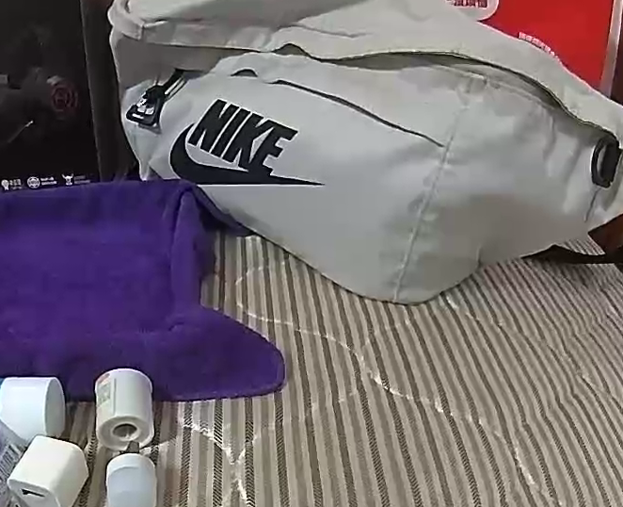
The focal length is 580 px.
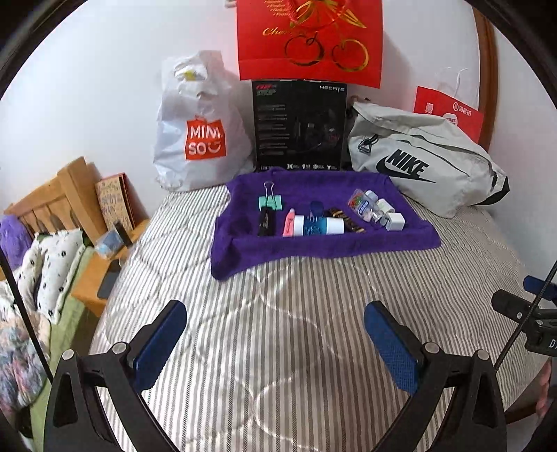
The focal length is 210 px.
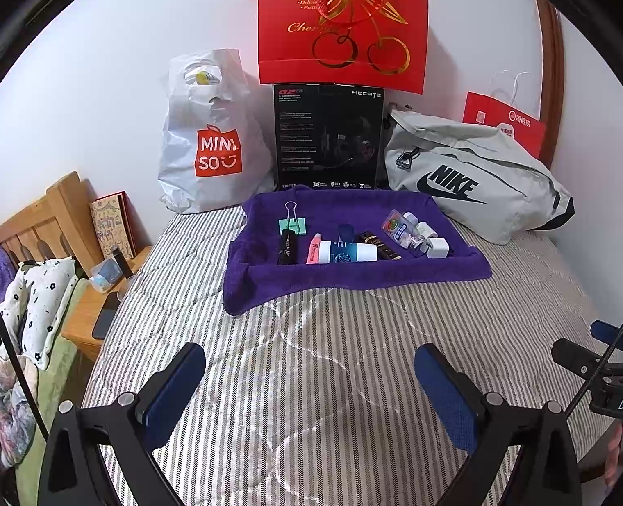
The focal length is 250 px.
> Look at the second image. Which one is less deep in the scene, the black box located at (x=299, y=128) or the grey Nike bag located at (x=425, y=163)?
The grey Nike bag
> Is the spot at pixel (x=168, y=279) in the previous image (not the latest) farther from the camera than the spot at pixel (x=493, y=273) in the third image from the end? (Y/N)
N
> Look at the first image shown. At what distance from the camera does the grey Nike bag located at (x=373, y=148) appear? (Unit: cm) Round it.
~35 cm
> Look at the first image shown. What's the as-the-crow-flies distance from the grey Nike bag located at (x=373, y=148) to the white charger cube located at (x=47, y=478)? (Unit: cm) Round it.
~26 cm
